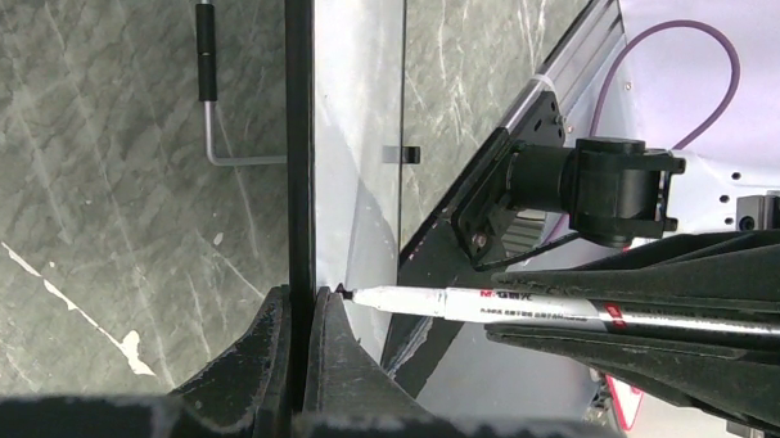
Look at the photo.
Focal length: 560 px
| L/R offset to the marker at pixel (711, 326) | right 107 millimetres |
